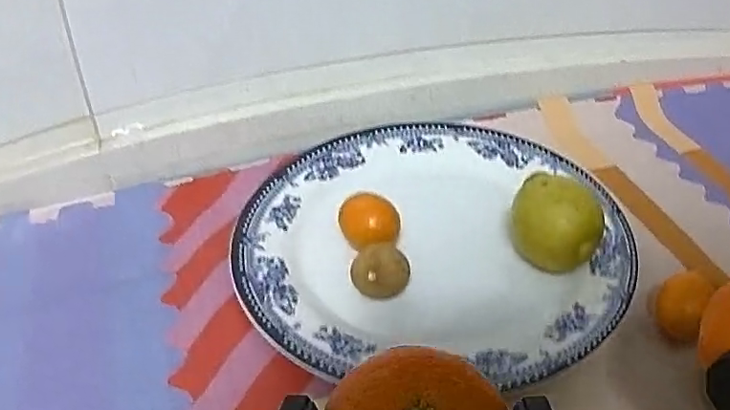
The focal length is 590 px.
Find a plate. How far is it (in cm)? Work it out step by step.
Location: (476, 300)
Edge pixels: (232, 242), (636, 265)
Apparent size = sqrt((636 - 232)**2 + (265 - 242)**2) = 405 px
Real size ~ 21.8 cm
Depth = focal length * real size / apparent size = 590 * 21.8 / 405 = 31.8 cm
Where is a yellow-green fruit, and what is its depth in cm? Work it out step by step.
Location: (556, 214)
Edge pixels: (548, 271), (565, 176)
Apparent size = sqrt((565 - 548)**2 + (271 - 176)**2) = 97 px
Real size ~ 5.0 cm
Depth = focal length * real size / apparent size = 590 * 5.0 / 97 = 30.4 cm
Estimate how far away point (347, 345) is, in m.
0.265
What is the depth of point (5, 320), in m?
0.282
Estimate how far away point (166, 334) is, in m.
0.279
